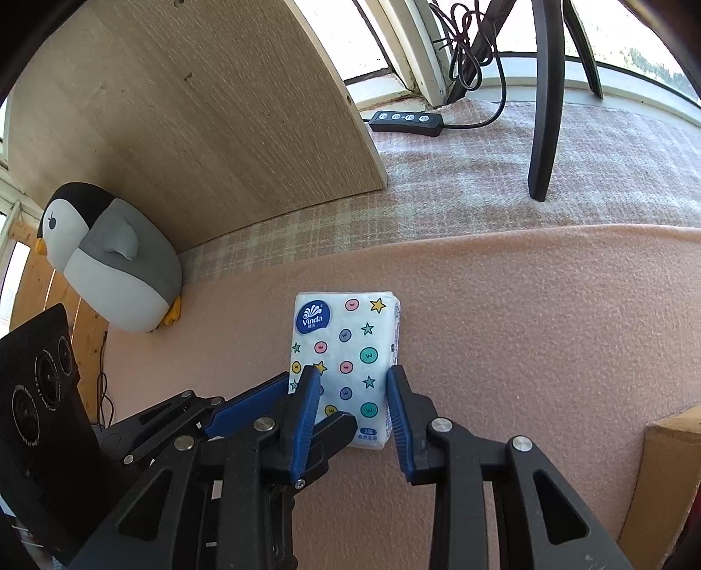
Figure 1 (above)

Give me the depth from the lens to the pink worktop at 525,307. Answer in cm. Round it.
13
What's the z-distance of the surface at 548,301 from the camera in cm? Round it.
12
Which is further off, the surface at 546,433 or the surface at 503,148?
surface at 503,148
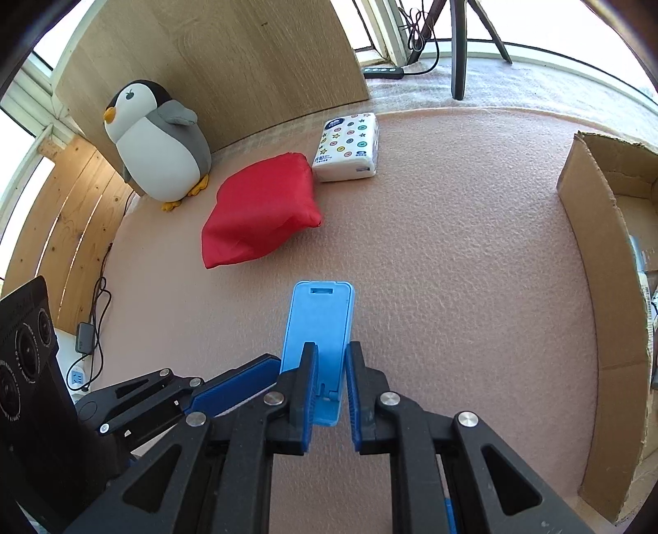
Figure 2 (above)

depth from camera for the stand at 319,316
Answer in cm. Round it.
13
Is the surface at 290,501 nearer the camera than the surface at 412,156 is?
Yep
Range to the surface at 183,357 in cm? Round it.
23
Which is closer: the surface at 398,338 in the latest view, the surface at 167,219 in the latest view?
surface at 398,338 in the latest view
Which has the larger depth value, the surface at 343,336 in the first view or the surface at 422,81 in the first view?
surface at 422,81 in the first view
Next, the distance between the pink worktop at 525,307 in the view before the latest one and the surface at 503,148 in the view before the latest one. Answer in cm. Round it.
12
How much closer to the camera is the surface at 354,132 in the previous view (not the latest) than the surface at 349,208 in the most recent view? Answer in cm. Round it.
6
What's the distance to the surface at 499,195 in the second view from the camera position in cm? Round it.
16
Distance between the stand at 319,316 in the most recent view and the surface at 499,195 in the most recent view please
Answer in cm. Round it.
17
